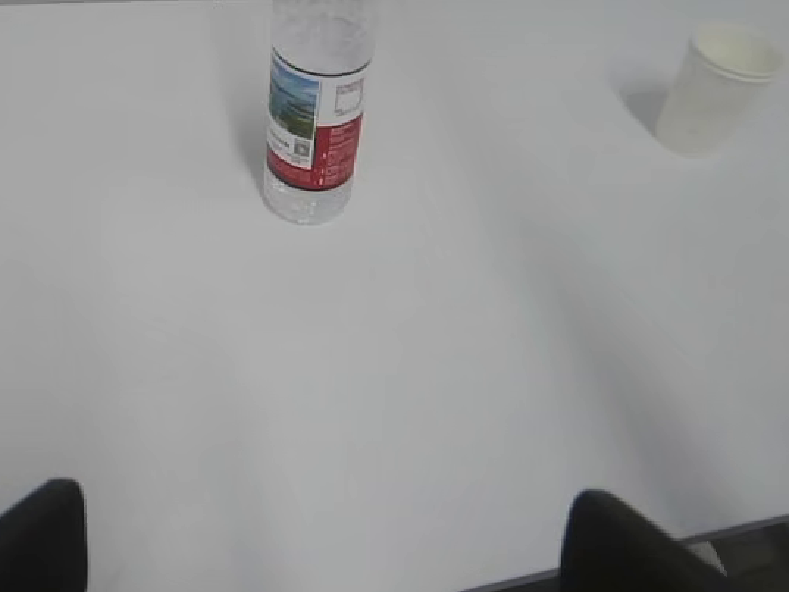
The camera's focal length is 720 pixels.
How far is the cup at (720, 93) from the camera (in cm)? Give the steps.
Physical size ≈ 5.8 cm
Endpoints: (679, 73), (747, 107)
Size in the image = √((747 − 679)² + (107 − 73)²) = 76 px
Distance from the camera = focal length × physical size ÷ size in the image = 720 × 5.8 ÷ 76 = 54.9 cm
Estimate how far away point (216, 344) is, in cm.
43.4
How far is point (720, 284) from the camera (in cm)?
51.0
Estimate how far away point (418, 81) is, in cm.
64.4
